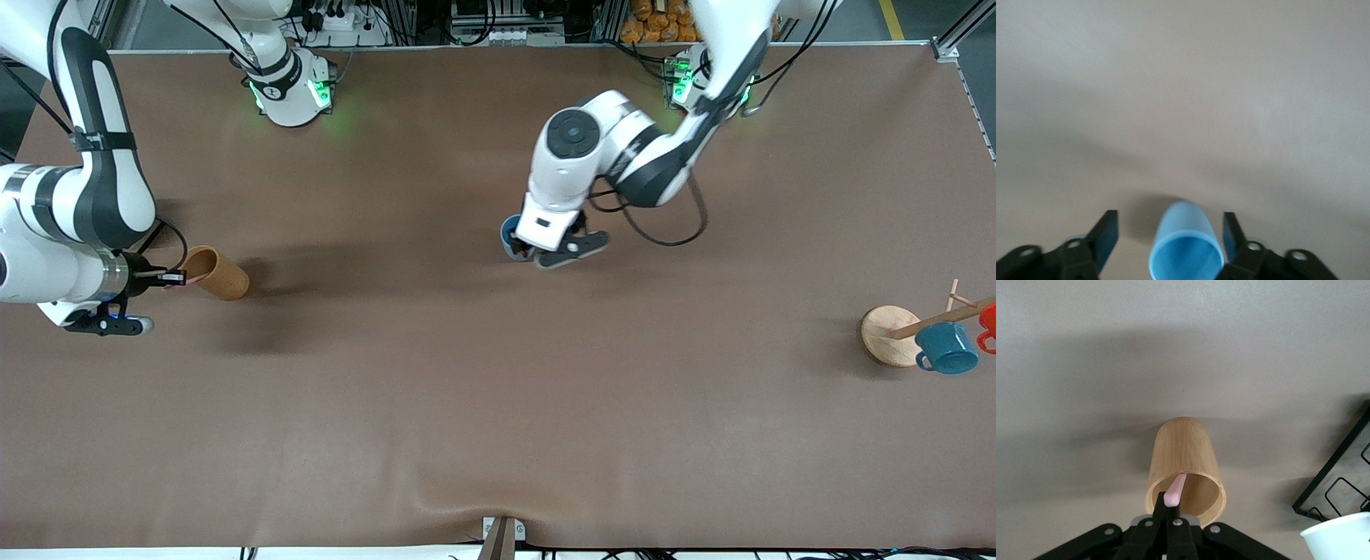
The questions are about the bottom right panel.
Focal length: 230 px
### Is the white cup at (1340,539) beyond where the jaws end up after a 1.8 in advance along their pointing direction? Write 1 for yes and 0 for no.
1

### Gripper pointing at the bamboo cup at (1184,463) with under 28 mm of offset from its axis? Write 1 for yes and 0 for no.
1

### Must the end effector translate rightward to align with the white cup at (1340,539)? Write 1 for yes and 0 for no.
1

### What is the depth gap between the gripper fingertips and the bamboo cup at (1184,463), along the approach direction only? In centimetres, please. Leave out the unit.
6

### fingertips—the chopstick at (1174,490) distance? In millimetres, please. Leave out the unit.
13

